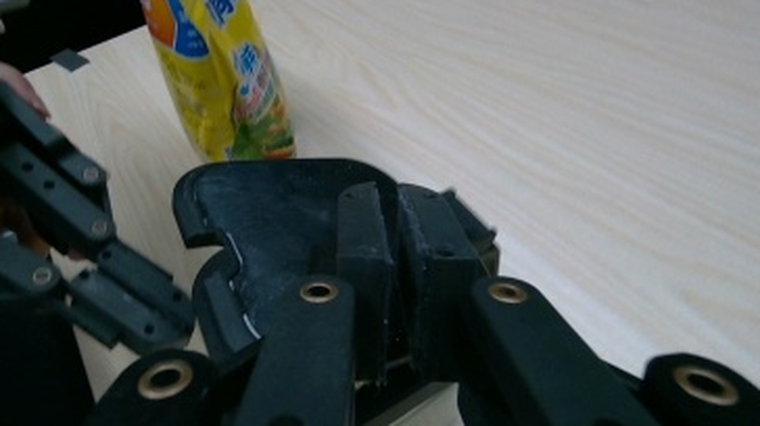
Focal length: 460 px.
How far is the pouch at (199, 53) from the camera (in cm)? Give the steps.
Physical span ≈ 5.1 cm
Edges: (161, 67), (259, 32)
Span in the image = √((259 - 161)² + (67 - 32)²) = 104 px
Depth = focal length × physical span / span in the image = 460 × 5.1 / 104 = 22.6 cm
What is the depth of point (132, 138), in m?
0.342
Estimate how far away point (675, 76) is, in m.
0.317
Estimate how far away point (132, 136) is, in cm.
34.3
